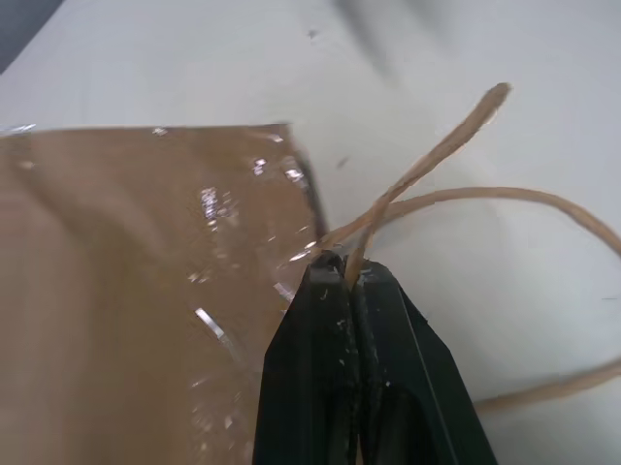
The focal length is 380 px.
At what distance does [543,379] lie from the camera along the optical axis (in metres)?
0.11

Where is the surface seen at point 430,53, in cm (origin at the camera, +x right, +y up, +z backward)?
(5.6, 8.5, -17.7)

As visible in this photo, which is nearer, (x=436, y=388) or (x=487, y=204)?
(x=436, y=388)

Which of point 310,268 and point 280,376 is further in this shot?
point 310,268

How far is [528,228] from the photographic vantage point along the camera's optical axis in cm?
13.0

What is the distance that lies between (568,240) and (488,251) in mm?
24

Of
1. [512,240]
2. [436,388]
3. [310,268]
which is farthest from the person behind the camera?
[512,240]

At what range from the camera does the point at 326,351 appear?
6.3 cm

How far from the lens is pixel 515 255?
13.0cm

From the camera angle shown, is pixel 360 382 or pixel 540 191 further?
pixel 540 191

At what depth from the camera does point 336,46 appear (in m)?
0.22

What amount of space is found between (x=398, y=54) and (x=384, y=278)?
15.0 cm

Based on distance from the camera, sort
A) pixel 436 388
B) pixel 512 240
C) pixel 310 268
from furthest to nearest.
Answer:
1. pixel 512 240
2. pixel 310 268
3. pixel 436 388

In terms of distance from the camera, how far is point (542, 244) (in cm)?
12.7

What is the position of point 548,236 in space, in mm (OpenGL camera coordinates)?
(79, 0, -126)

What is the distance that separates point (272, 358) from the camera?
0.07 meters

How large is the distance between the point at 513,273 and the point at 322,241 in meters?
0.07

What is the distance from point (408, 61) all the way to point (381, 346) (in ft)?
0.53

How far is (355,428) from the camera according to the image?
6.1 centimetres

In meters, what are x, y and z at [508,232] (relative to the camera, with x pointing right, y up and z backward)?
(0.069, 0.001, -0.133)

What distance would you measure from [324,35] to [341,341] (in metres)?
0.21

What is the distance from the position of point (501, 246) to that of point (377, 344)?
0.09 metres

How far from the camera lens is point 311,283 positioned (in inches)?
3.06
